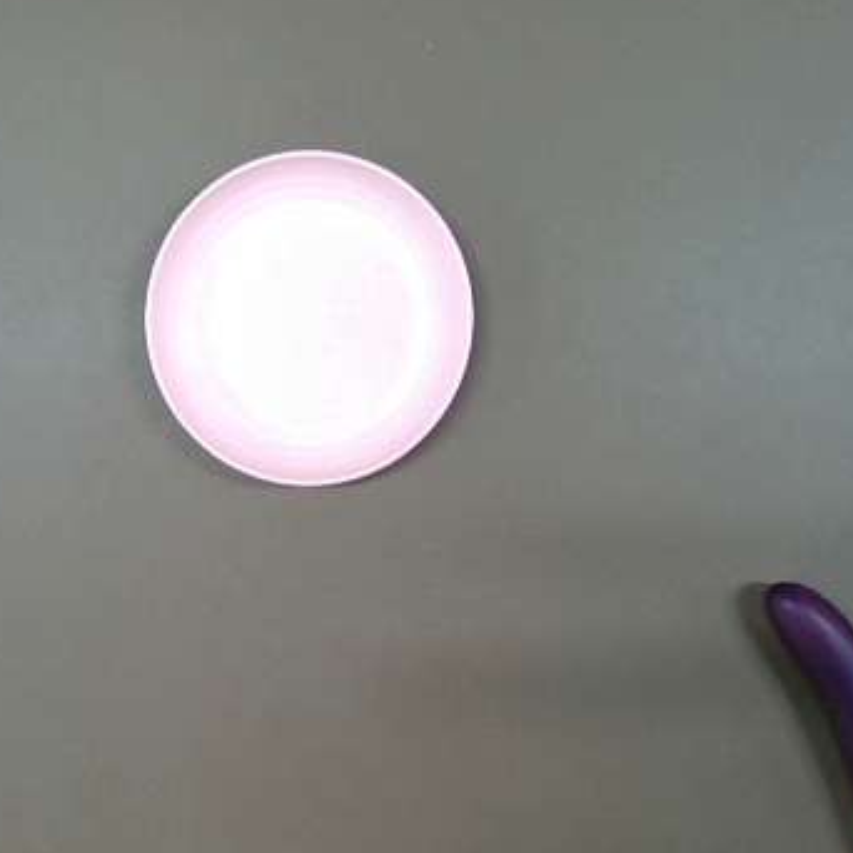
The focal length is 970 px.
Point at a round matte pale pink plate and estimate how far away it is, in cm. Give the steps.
Pixel: (308, 320)
Edges: (193, 435), (426, 202)
Apparent span = sqrt((426 - 193)^2 + (435 - 202)^2) = 330 px
Physical span ≈ 19.7 cm
Distance = focal length * physical span / apparent span = 970 * 19.7 / 330 = 57.9 cm
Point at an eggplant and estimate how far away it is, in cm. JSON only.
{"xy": [844, 677], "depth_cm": 60.4}
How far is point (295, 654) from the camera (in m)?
0.643
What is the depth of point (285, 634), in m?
0.641
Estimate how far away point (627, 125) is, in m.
0.585
